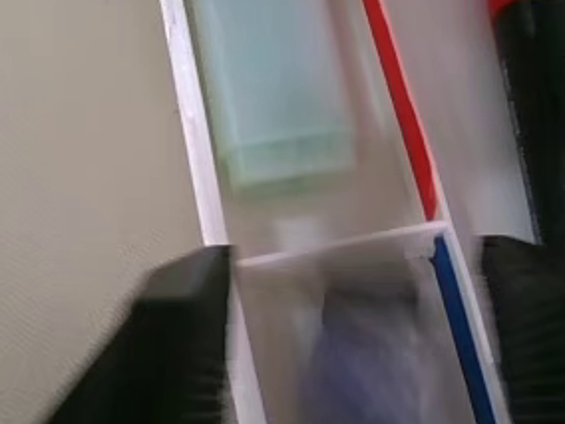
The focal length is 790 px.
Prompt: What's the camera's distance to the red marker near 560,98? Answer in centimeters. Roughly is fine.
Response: 13

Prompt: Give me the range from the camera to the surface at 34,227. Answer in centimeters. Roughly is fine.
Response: 14

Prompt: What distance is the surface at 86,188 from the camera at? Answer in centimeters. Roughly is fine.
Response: 14

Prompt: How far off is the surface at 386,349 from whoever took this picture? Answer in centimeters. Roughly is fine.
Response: 13

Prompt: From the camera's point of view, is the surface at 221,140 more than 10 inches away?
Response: No

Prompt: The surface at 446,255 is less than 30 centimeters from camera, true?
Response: Yes

